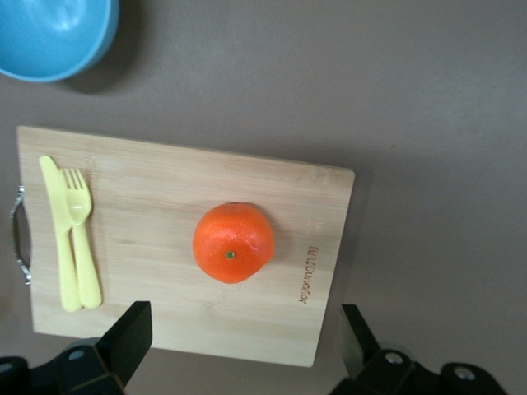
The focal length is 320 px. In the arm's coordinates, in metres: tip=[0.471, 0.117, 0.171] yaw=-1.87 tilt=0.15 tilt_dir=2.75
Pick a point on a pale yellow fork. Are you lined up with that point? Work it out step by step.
Pale yellow fork: pixel (77, 192)
Going straight down, the gripper lands at: (256, 239)
Error right in the image ≈ -0.180 m
Error up in the image ≈ 0.035 m
Image right, in the arm's axes = (cos(yaw), sin(yaw)) = (cos(-1.87), sin(-1.87)) = (-0.295, -0.956)
Image up, in the arm's axes = (-sin(yaw), cos(yaw)) = (0.956, -0.295)
Move = error right × image right + error up × image up = -0.180 × (-0.295, -0.956) + 0.035 × (0.956, -0.295) = (0.087, 0.162) m
Goal = tip + move = (0.471, 0.117) + (0.087, 0.162) = (0.558, 0.279) m
Length of the move = √(0.087² + 0.162²) = 0.184 m
Lined up (within 0.02 m)? 0.184 ≥ 0.02, so no
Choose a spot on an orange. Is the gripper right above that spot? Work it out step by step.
Orange: pixel (233, 243)
Going straight down, the gripper lands at: (256, 239)
Error right in the image ≈ -0.019 m
Error up in the image ≈ -0.002 m
Image right, in the arm's axes = (cos(yaw), sin(yaw)) = (cos(-1.87), sin(-1.87)) = (-0.295, -0.956)
Image up, in the arm's axes = (-sin(yaw), cos(yaw)) = (0.956, -0.295)
Move = error right × image right + error up × image up = -0.019 × (-0.295, -0.956) + (-0.002) × (0.956, -0.295) = (0.004, 0.019) m
Goal = tip + move = (0.471, 0.117) + (0.004, 0.019) = (0.475, 0.136) m
Length of the move = √(0.004² + 0.019²) = 0.019 m
Lined up (within 0.02 m)? 0.019 < 0.02, so yes
